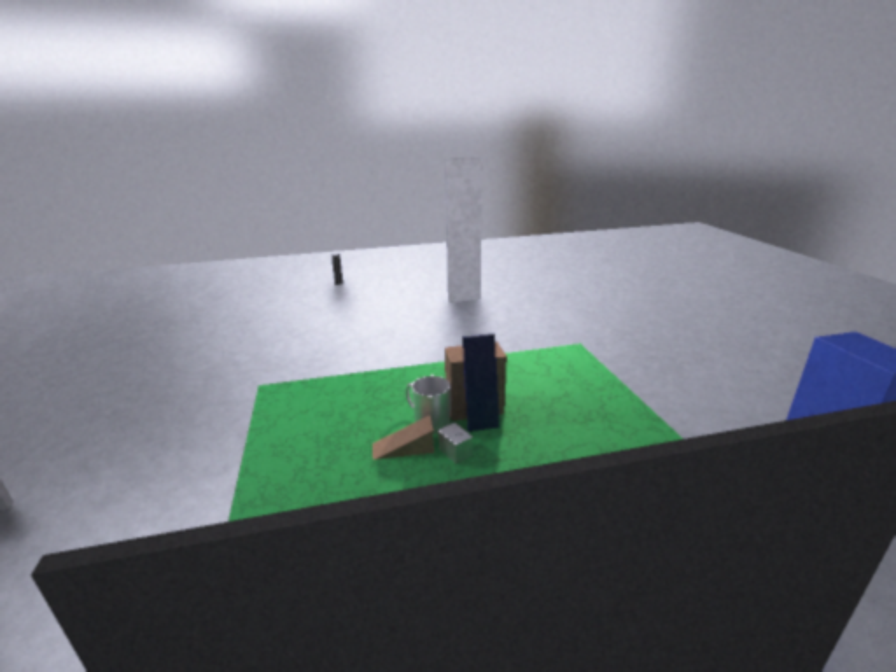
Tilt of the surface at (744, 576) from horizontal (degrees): 90
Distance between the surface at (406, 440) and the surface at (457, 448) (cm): 12
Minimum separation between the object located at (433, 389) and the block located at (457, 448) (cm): 4
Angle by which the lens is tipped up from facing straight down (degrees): 64
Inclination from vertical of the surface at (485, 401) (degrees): 15
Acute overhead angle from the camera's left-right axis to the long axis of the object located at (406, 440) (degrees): 9
